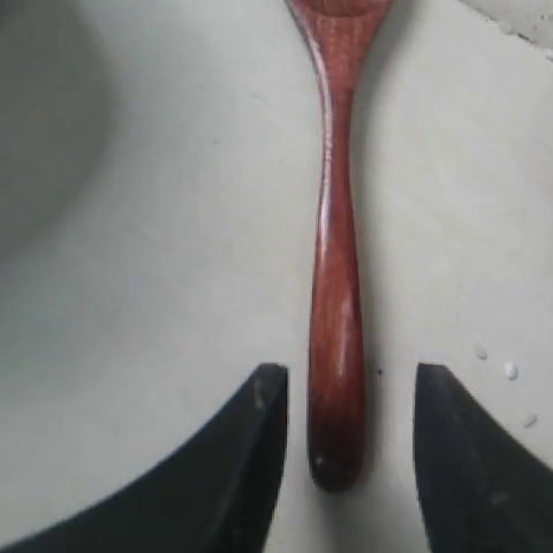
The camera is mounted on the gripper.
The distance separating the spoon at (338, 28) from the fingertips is 10.9 cm.
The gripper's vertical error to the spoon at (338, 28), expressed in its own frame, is 7.5 cm up.
